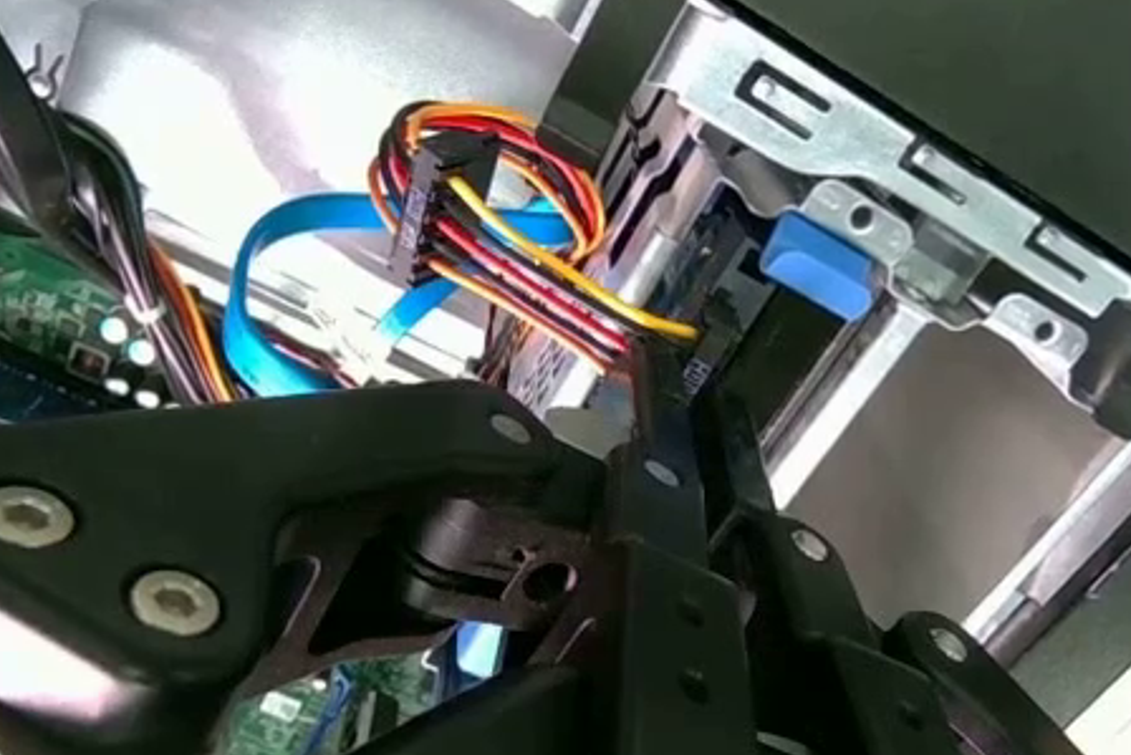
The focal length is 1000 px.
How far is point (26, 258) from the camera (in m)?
0.287
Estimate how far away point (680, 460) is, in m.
0.133
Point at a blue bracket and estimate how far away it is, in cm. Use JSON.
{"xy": [819, 263], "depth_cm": 14.3}
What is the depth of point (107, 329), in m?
0.291
